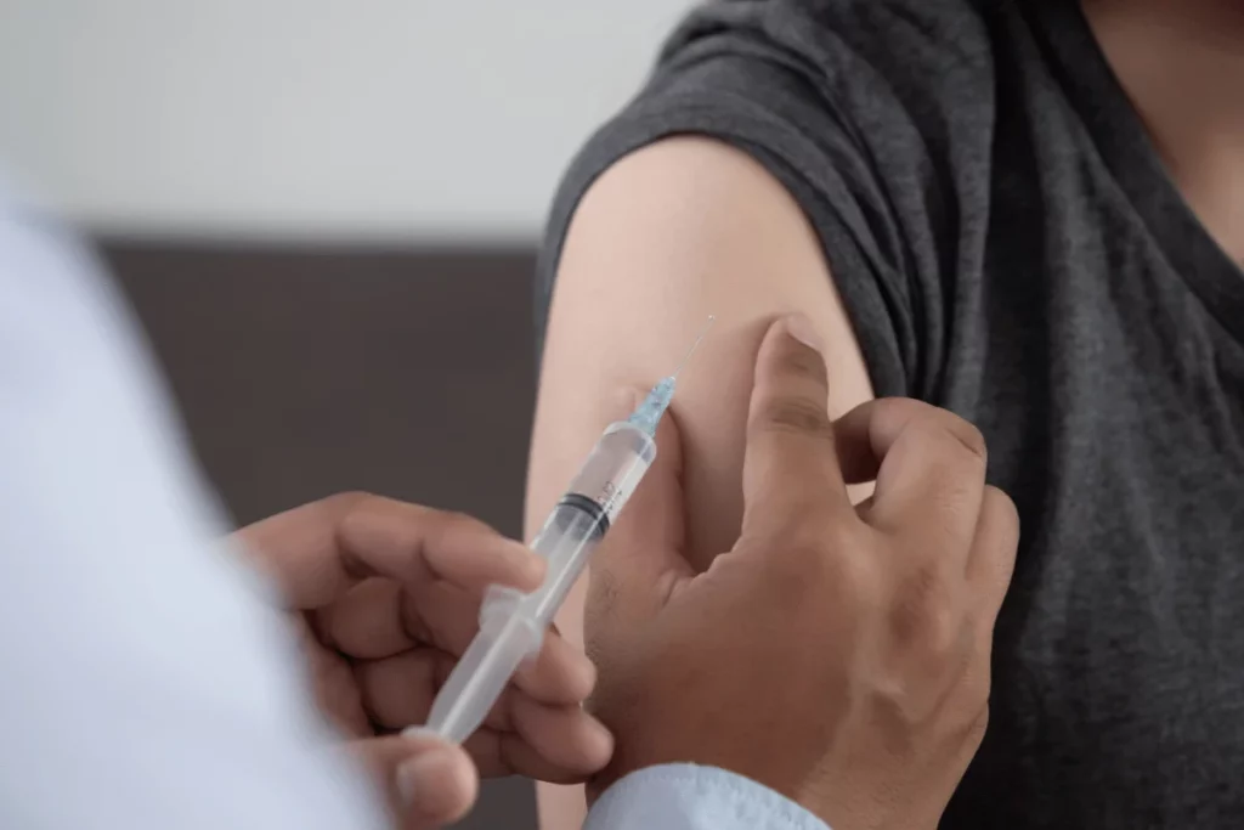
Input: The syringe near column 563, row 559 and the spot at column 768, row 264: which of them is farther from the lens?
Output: The spot at column 768, row 264
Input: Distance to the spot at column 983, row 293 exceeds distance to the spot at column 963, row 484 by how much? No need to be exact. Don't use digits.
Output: Ten centimetres
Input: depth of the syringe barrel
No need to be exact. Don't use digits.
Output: Thirty-nine centimetres
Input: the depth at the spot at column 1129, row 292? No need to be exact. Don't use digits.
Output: Fifty centimetres
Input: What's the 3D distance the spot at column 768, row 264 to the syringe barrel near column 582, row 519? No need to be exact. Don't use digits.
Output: Ten centimetres
